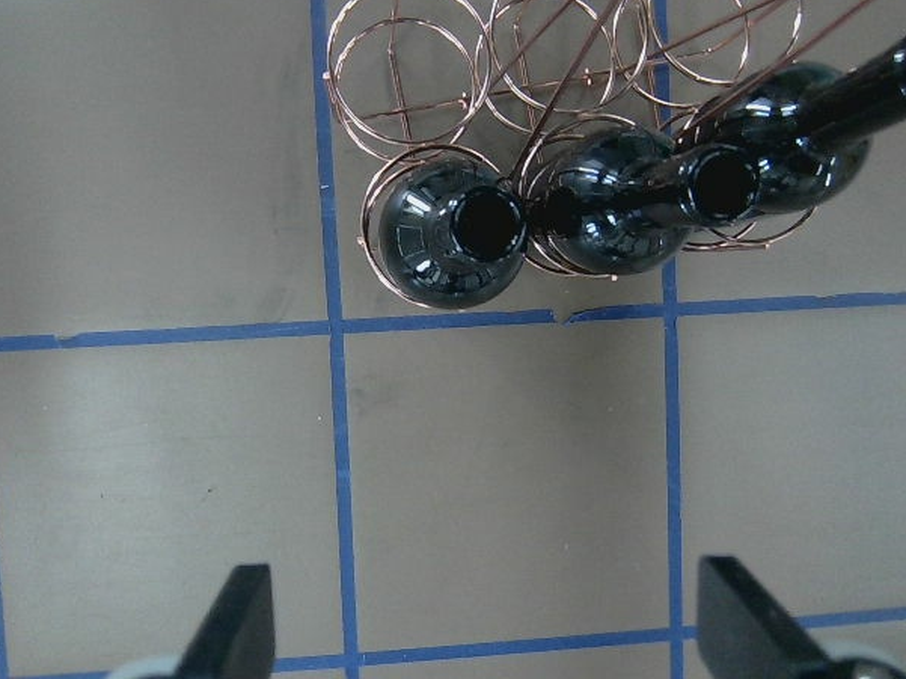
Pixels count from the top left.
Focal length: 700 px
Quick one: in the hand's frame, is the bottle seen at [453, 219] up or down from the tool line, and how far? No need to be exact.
3 inches up
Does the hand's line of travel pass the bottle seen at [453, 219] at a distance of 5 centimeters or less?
no
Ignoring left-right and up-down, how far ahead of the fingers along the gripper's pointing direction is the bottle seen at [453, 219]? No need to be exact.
3 inches
